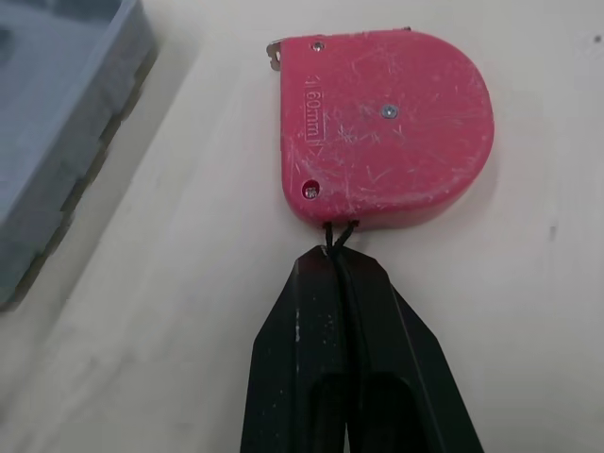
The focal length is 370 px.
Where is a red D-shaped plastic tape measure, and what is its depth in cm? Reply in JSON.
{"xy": [389, 129], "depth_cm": 9.3}
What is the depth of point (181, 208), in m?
0.114
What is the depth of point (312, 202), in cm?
8.8
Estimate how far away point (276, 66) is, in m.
0.123
